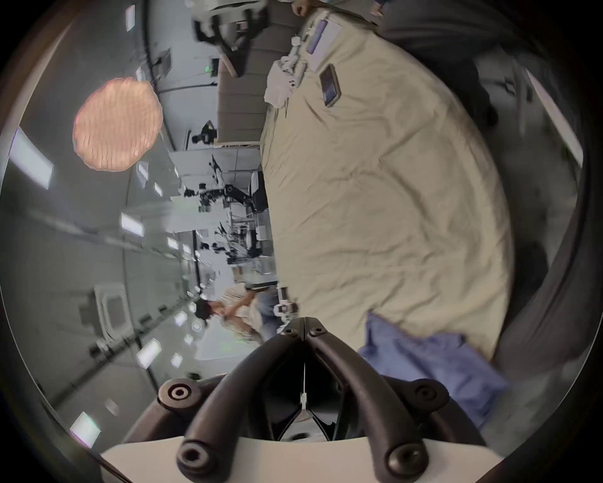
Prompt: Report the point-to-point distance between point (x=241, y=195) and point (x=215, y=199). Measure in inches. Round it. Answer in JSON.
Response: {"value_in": 18}

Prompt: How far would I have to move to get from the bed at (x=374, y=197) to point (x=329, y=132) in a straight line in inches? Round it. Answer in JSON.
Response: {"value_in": 9}

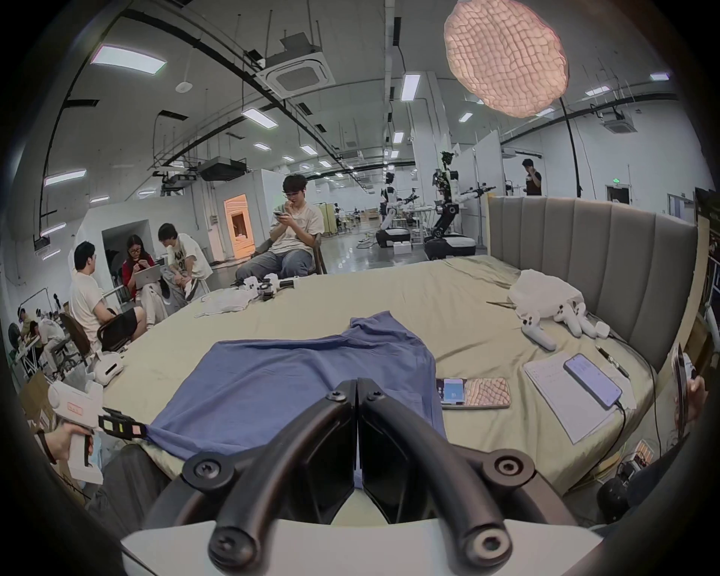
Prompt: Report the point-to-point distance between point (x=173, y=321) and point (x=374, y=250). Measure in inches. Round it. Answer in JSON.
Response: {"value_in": 151}

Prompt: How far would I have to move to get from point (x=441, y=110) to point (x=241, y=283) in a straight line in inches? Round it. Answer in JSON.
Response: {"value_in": 274}

